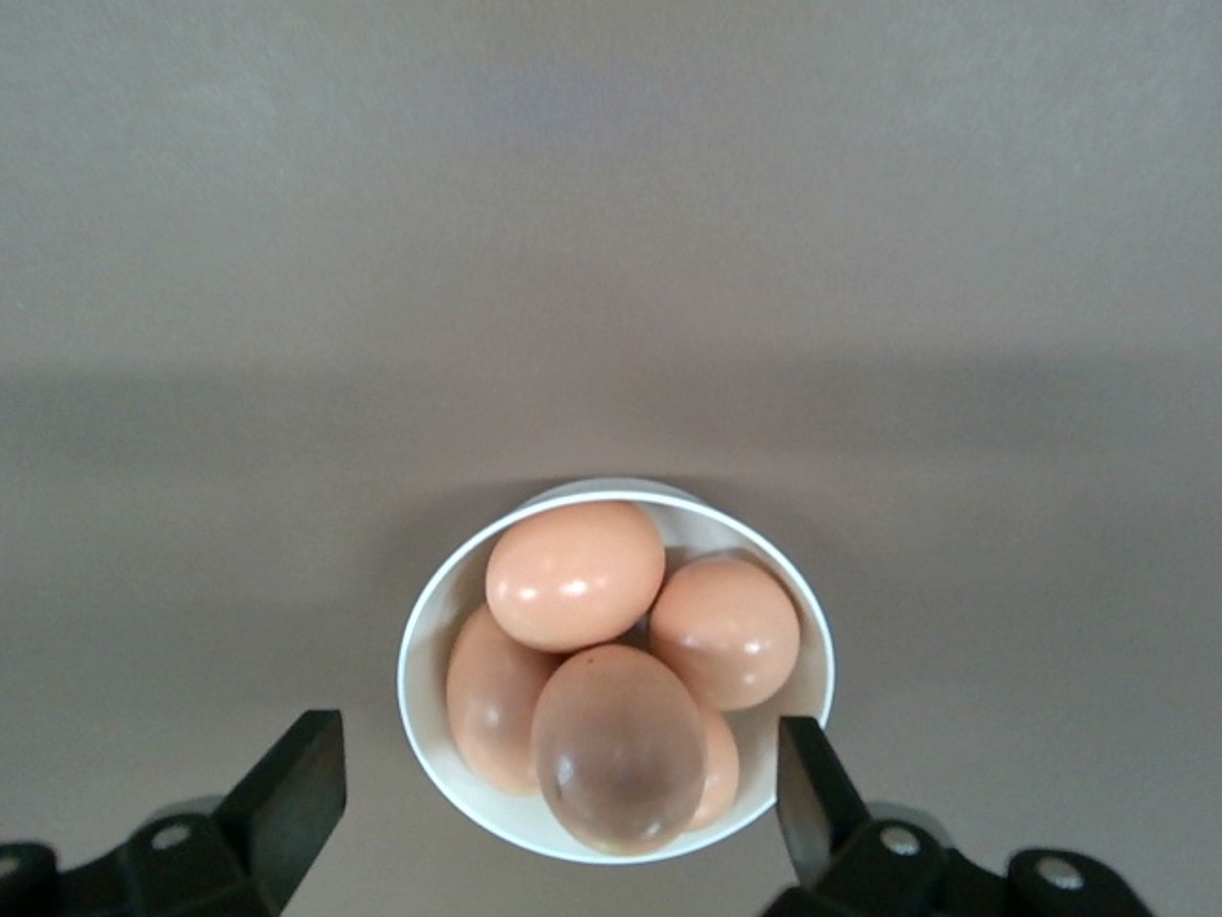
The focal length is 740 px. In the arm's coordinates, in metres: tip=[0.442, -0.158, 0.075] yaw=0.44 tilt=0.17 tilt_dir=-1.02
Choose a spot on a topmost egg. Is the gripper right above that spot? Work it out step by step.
Topmost egg: at (615, 751)
Going straight down, the gripper lands at: (569, 673)
Error right in the image ≈ 0.011 m
Error up in the image ≈ -0.009 m
Image right, in the arm's axes = (cos(yaw), sin(yaw)) = (cos(0.44), sin(0.44)) = (0.905, 0.426)
Image up, in the arm's axes = (-sin(yaw), cos(yaw)) = (-0.426, 0.905)
Move = error right × image right + error up × image up = 0.011 × (0.905, 0.426) + (-0.009) × (-0.426, 0.905) = (0.014, -0.003) m
New position = tip + move = (0.442, -0.158) + (0.014, -0.003) = (0.456, -0.161) m
Length of the move = √(0.014² + (-0.003)²) = 0.014 m
Lined up (within 0.02 m)? 0.014 < 0.02, so yes
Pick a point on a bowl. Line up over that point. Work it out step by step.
Bowl: at (430, 717)
Going straight down, the gripper lands at: (569, 673)
Error right in the image ≈ -0.041 m
Error up in the image ≈ -0.026 m
Image right, in the arm's axes = (cos(yaw), sin(yaw)) = (cos(0.44), sin(0.44)) = (0.905, 0.426)
Image up, in the arm's axes = (-sin(yaw), cos(yaw)) = (-0.426, 0.905)
Move = error right × image right + error up × image up = -0.041 × (0.905, 0.426) + (-0.026) × (-0.426, 0.905) = (-0.026, -0.041) m
New position = tip + move = (0.442, -0.158) + (-0.026, -0.041) = (0.416, -0.199) m
Length of the move = √((-0.026)² + (-0.041)²) = 0.049 m
Lined up before the move (within 0.02 m)? 0.049 ≥ 0.02, so no
